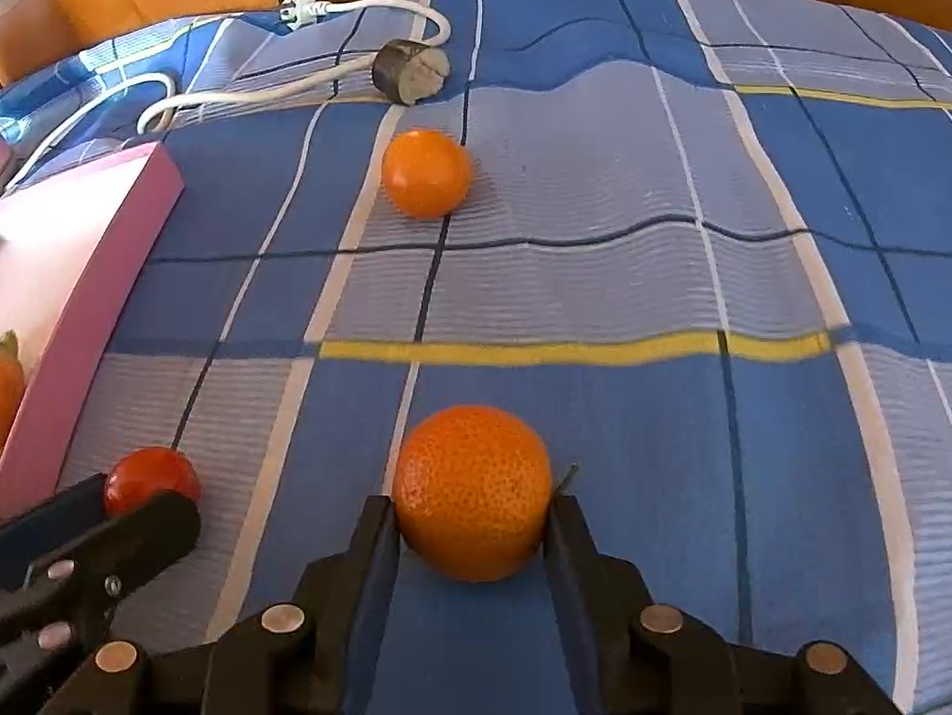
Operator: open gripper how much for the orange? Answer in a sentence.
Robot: In reality, the orange is 1.3 in wide.
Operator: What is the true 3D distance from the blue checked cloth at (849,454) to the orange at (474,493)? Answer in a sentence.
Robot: Measured point to point, the blue checked cloth and the orange are 4.0 in apart.
